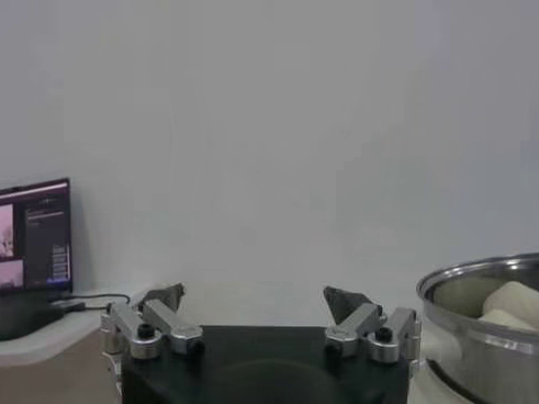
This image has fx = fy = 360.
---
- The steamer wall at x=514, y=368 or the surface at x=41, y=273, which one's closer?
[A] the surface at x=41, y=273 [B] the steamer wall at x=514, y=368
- B
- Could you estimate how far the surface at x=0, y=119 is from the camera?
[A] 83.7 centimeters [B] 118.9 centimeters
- A
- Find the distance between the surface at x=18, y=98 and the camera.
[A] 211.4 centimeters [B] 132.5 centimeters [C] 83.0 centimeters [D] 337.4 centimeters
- C
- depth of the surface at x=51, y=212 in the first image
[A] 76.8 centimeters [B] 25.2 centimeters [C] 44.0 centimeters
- A
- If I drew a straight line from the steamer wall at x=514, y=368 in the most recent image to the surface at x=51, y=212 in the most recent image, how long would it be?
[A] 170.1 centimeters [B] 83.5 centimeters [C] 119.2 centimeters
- B
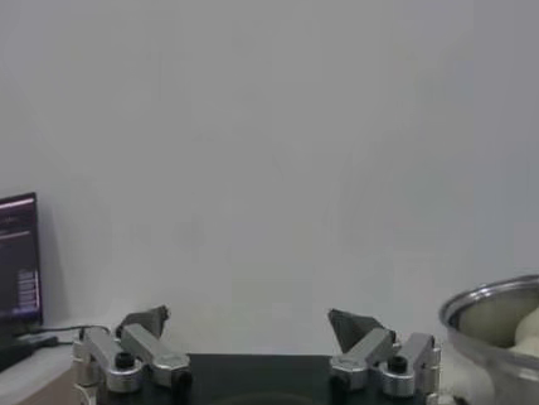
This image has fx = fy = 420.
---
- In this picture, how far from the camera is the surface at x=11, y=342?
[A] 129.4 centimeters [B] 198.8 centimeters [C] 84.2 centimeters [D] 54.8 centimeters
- D
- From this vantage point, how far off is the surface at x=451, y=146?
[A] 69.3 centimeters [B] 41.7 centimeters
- A
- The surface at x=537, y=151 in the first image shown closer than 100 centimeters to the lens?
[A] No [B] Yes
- B
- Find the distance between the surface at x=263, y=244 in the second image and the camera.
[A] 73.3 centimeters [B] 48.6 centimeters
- A
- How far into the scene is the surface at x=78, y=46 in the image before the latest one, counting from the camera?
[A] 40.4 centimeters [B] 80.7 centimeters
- B
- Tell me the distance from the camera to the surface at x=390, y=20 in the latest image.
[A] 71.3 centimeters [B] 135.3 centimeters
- A
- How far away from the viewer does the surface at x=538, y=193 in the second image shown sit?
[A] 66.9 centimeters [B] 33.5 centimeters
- A
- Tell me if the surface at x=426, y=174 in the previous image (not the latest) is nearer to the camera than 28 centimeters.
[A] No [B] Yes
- A
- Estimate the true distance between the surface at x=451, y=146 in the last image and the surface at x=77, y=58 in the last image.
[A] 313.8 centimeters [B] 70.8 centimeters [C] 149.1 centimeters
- B
